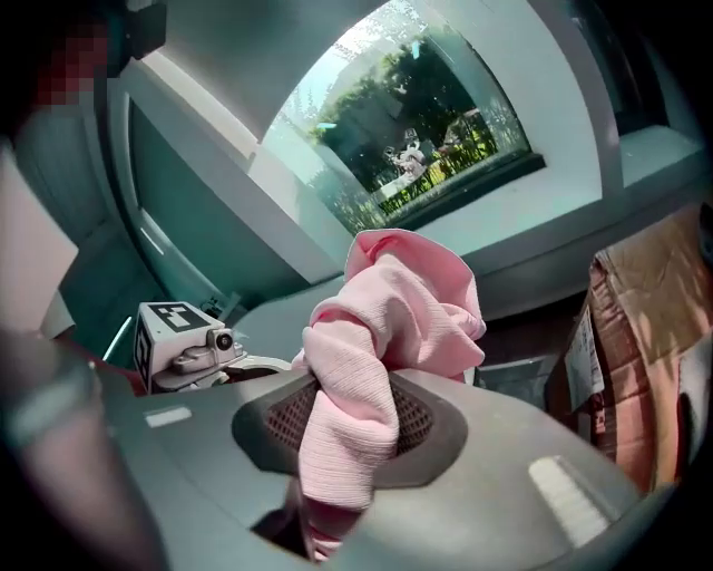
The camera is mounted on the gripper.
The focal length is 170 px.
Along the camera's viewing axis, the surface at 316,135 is 0.583 m out.
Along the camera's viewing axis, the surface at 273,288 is 1.129 m out.
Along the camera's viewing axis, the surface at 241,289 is 1.356 m out.
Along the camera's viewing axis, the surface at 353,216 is 0.832 m out.
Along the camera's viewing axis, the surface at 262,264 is 0.981 m out.
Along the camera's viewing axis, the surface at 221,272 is 1.289 m out.
